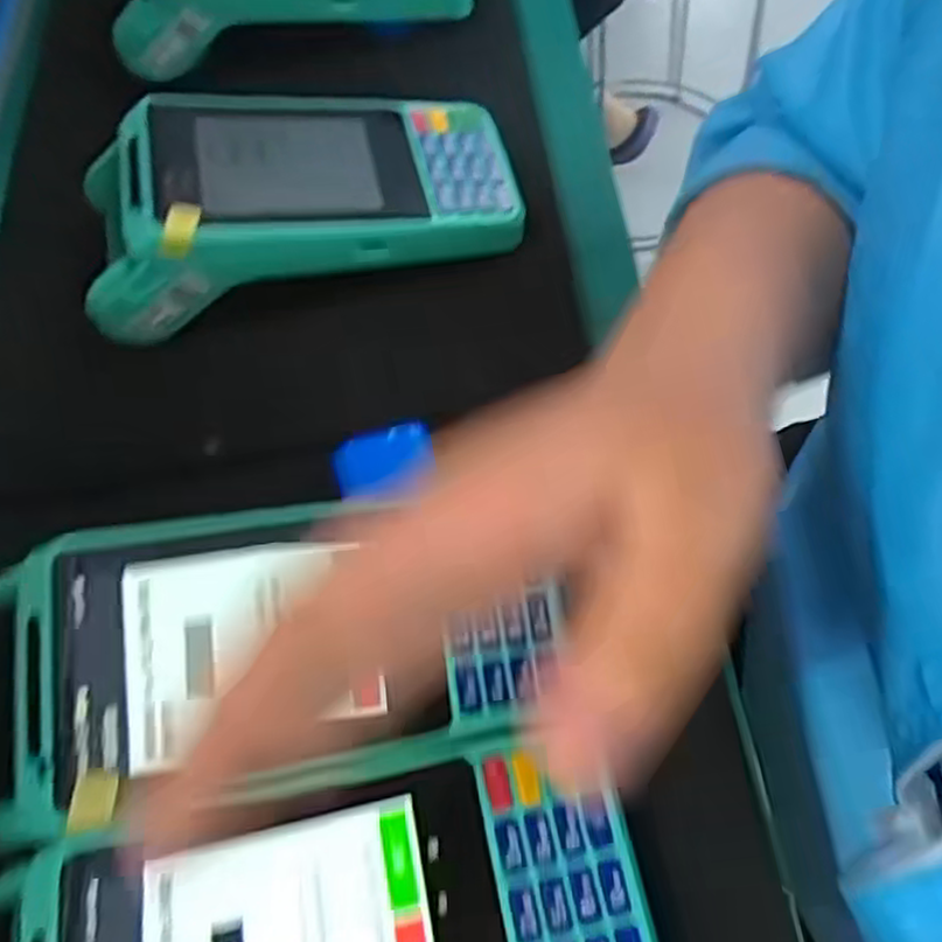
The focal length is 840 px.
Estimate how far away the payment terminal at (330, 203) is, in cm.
34.0
